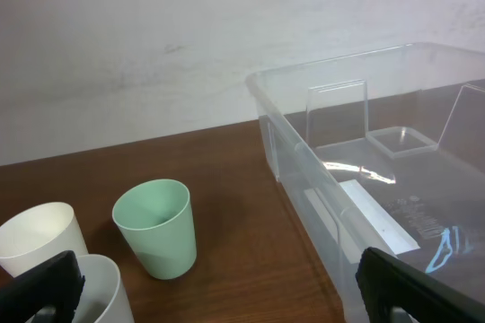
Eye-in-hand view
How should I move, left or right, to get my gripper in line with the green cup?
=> Left.
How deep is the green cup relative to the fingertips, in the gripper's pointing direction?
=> 0.20 m.
